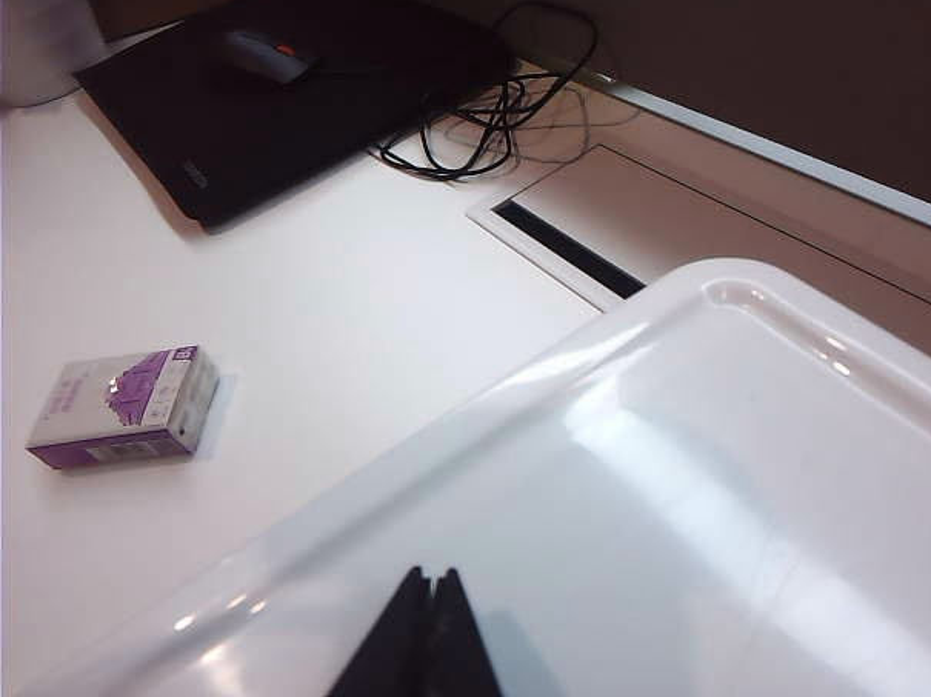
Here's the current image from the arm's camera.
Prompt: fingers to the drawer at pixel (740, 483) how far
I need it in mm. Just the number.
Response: 179

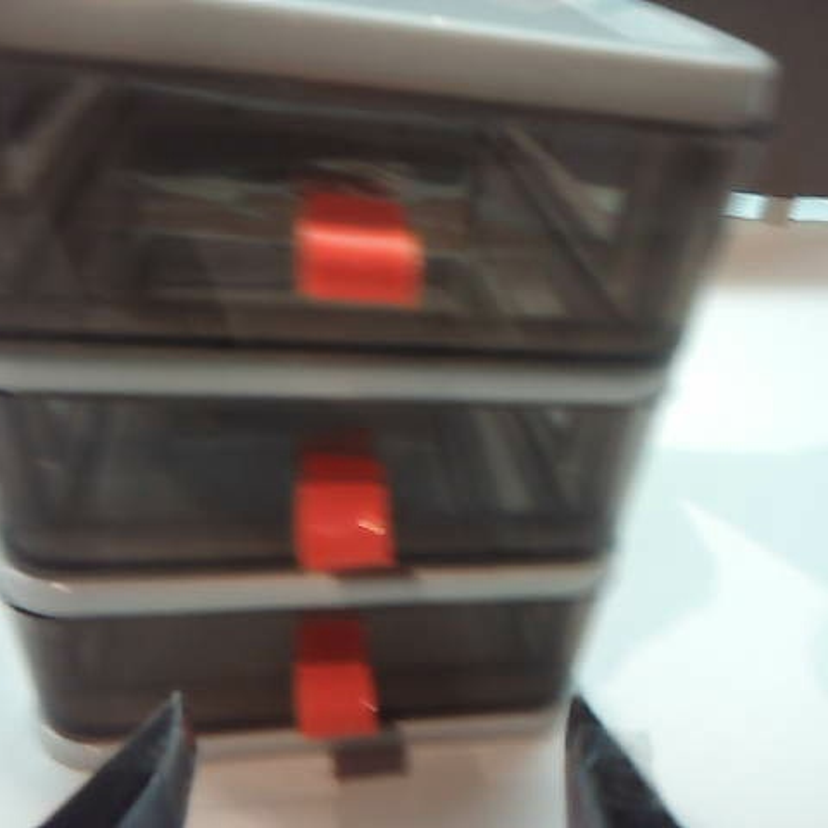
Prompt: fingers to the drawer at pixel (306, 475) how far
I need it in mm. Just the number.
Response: 55

